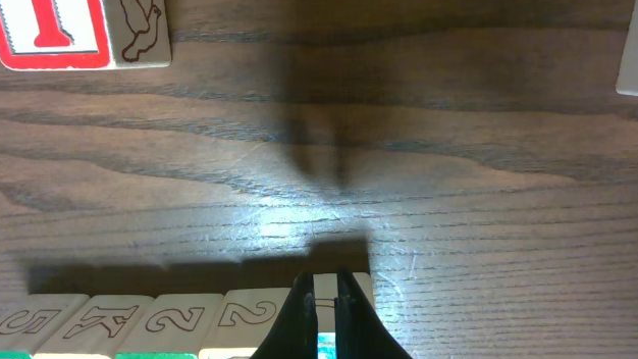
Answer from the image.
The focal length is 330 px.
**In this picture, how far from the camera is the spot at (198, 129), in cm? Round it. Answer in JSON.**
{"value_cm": 11}

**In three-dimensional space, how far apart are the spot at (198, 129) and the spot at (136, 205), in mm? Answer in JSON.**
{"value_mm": 41}

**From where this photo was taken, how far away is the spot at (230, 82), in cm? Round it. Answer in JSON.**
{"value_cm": 11}

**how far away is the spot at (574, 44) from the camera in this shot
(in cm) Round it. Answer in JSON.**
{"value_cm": 10}

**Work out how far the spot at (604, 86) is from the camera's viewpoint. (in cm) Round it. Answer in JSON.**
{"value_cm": 10}

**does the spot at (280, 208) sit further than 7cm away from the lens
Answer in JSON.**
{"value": true}

